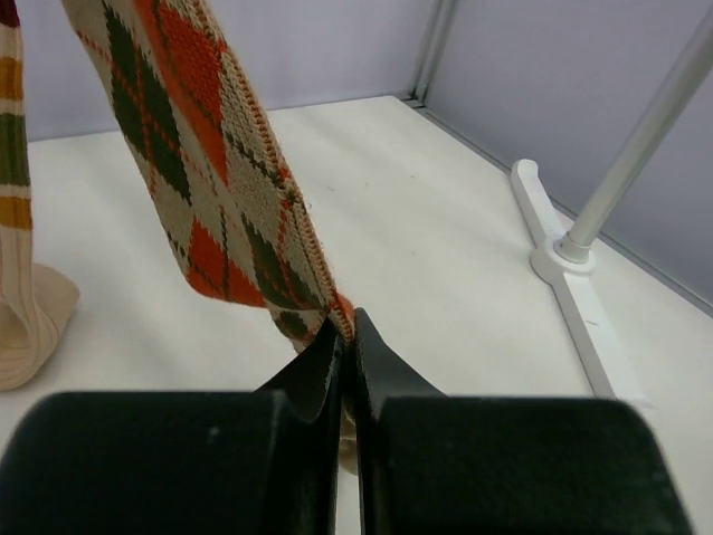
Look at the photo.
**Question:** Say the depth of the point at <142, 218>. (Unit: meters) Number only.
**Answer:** 0.393

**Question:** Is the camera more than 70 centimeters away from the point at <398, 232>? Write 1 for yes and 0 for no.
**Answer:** 0

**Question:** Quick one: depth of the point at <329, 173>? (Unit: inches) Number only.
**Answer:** 20.0

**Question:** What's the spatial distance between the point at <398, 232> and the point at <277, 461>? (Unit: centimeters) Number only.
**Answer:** 42.3

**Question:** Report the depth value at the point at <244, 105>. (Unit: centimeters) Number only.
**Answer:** 10.0

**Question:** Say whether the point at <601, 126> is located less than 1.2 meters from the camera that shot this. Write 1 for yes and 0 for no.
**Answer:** 1

